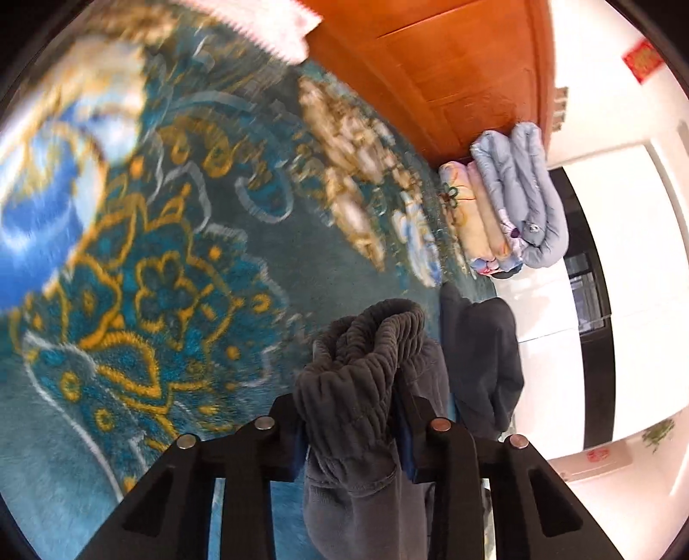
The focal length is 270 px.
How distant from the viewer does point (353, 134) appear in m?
0.352

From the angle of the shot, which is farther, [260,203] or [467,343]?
[467,343]

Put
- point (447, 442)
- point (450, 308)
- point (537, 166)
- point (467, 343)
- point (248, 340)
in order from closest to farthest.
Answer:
1. point (447, 442)
2. point (248, 340)
3. point (467, 343)
4. point (450, 308)
5. point (537, 166)

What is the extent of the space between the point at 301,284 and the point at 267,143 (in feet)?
0.429

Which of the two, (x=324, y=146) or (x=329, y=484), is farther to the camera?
(x=324, y=146)

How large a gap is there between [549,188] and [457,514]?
0.864 metres

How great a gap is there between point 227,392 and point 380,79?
61.7cm

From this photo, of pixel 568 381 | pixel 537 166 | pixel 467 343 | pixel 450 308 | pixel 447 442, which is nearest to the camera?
pixel 447 442

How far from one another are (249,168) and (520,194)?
0.781 meters

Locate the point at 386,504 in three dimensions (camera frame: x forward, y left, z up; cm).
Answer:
(8.6, -1.6, -8.5)

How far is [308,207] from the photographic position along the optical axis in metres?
0.222

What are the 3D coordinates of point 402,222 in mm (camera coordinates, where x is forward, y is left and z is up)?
(415, -91, 131)

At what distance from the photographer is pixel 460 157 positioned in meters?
0.803

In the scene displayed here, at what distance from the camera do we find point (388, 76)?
16.07 inches

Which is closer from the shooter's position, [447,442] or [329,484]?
[447,442]

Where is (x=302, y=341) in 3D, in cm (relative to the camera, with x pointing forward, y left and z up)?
(17.2, 3.0, -2.6)

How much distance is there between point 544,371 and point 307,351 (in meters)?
1.895

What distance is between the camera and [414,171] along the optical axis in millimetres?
578

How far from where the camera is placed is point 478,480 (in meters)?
0.050

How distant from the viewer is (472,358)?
0.364m

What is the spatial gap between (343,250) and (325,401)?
0.608ft

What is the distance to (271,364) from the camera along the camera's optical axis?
0.146 metres

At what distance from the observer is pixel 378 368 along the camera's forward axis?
95mm
